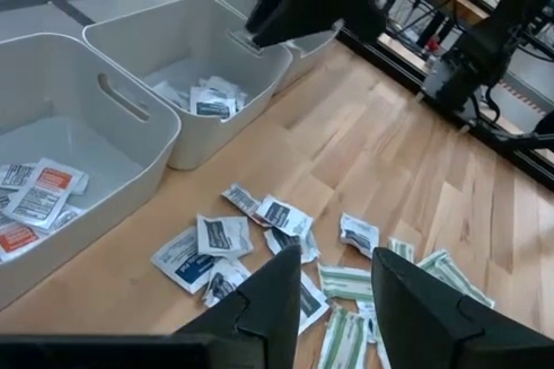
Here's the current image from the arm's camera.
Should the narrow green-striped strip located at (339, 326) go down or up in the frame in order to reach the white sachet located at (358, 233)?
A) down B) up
B) up
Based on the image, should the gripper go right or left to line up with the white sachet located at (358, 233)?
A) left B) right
B) right
